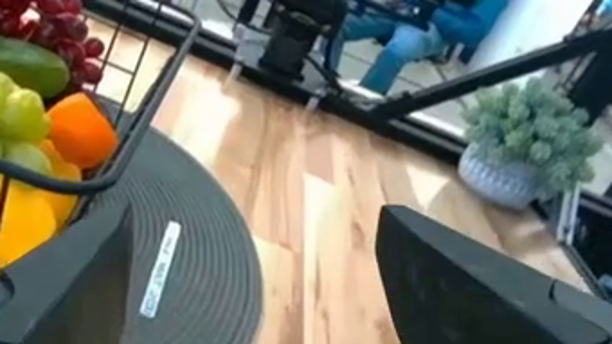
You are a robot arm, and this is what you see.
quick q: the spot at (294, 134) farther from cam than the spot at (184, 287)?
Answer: Yes.
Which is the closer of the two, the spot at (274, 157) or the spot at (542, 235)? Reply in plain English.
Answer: The spot at (274, 157) is the nearer one.
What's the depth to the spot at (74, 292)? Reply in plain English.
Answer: Around 0.070 m.
